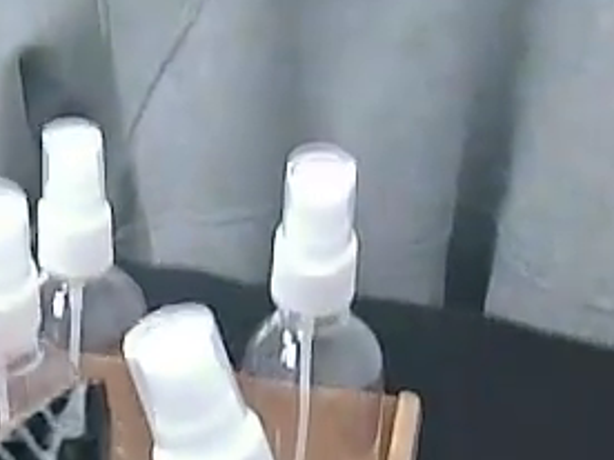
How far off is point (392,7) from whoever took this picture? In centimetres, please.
The depth is 58.6 centimetres.
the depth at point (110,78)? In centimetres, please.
Looks like 62.0 centimetres.
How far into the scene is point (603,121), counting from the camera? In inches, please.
I'd estimate 22.7 inches.
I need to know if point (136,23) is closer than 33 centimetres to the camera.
Nope.
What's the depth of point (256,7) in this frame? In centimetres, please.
The depth is 59.0 centimetres.
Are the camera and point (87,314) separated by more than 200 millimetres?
Yep.
